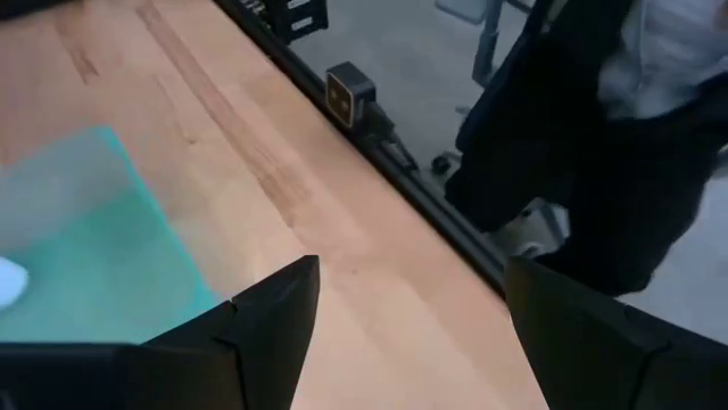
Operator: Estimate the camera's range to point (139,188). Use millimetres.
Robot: 335 millimetres
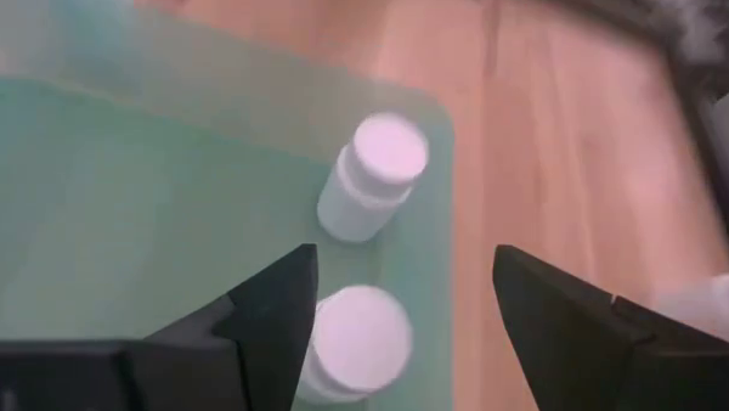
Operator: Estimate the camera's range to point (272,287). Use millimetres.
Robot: 78 millimetres
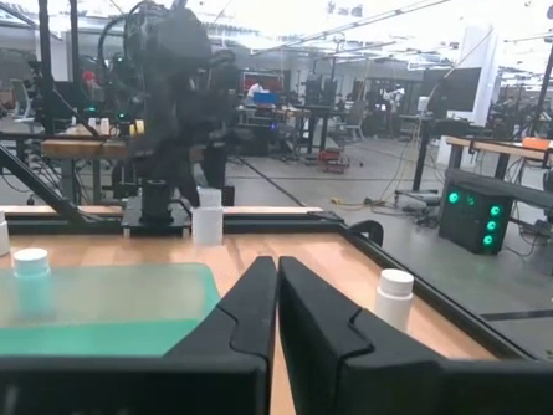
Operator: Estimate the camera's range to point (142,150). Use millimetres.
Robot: 495 millimetres
